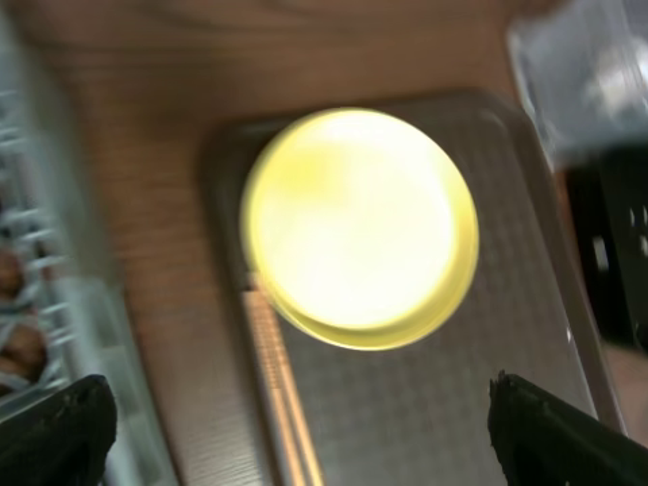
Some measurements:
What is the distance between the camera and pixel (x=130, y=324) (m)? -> 0.301 metres
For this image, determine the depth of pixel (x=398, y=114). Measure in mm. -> 379 millimetres
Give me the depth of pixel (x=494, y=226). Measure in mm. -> 390 millimetres
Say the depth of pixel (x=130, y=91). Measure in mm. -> 328 millimetres
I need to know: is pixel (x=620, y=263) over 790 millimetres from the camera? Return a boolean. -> False
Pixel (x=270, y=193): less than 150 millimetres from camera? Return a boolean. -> False
